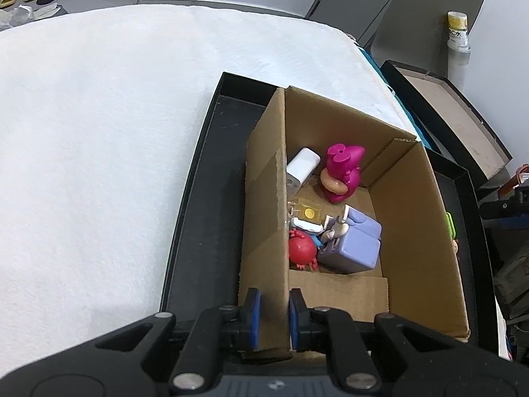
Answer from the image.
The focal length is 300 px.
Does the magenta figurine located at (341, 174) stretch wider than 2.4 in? No
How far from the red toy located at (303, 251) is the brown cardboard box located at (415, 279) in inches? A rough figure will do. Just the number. 4
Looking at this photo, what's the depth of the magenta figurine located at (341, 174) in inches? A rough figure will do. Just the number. 11
